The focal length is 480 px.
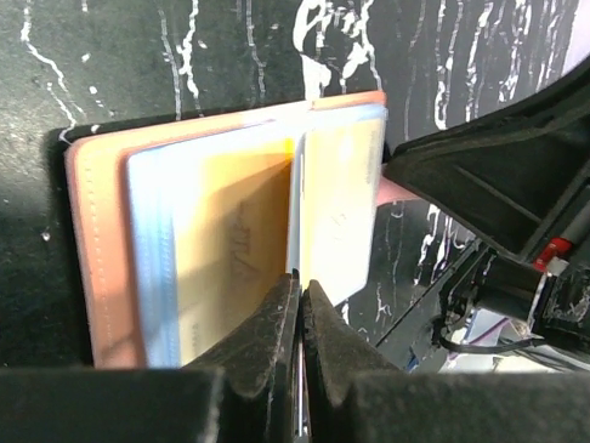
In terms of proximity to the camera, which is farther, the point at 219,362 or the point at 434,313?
the point at 434,313

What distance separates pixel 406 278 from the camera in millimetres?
334

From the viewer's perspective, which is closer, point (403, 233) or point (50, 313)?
point (50, 313)

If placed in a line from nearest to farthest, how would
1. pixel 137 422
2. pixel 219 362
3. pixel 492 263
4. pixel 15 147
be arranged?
pixel 137 422 → pixel 219 362 → pixel 15 147 → pixel 492 263

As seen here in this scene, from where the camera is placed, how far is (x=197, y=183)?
0.144 m

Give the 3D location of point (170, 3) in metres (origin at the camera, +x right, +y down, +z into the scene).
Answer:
(-0.033, -0.058, 0.128)

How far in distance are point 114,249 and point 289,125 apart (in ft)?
0.257

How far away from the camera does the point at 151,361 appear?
0.146 m

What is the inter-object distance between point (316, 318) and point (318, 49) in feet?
0.387

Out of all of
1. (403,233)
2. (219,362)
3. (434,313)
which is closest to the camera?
(219,362)

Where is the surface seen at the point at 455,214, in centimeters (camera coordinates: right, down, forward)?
(8.0, -0.4, 23.5)

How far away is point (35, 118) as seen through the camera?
10.9cm

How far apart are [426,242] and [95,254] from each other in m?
0.271

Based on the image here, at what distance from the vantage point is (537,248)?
213 millimetres

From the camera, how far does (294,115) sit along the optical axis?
0.178 metres

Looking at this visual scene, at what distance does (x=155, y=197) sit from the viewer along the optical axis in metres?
0.132

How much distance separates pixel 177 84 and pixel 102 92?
0.024 meters

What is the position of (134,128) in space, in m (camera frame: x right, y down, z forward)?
(-0.043, -0.025, 0.130)

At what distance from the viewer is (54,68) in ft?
0.358

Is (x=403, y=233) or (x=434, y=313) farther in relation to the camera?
(x=434, y=313)

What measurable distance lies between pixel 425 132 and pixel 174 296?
0.201 m

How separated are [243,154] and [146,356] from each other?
0.230ft

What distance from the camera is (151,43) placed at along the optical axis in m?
0.126
